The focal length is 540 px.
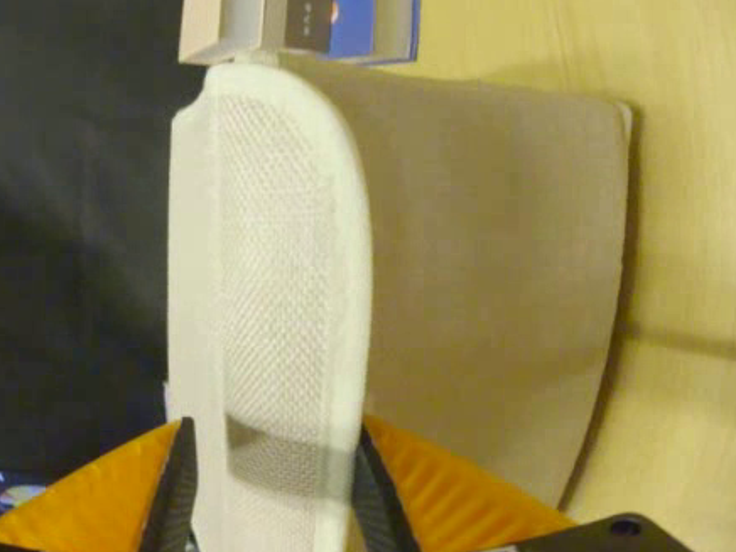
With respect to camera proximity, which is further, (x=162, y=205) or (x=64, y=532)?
(x=162, y=205)

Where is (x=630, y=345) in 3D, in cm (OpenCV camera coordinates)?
(12.7, 4.3, 23.9)

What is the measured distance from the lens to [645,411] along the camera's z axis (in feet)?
0.752

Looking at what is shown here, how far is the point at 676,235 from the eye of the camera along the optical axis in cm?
21.6

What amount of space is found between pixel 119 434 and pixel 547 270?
3.536ft

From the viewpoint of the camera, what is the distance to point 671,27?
200mm

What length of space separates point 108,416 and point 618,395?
102.2cm

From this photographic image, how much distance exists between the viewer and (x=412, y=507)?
0.102 meters

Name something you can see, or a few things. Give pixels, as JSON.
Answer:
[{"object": "white canvas shoe", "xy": [270, 326]}]

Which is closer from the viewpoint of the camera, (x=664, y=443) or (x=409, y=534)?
(x=409, y=534)

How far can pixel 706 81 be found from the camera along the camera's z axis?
19.1 centimetres

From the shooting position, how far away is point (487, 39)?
305 millimetres

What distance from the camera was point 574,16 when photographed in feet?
0.811

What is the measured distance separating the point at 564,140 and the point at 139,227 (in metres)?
0.867

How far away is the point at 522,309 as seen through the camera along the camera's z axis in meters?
0.188

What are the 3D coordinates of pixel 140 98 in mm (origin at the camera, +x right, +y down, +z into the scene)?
(-388, -344, 831)

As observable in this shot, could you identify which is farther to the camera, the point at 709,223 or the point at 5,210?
the point at 5,210

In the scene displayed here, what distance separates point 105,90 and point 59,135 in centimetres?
12.2
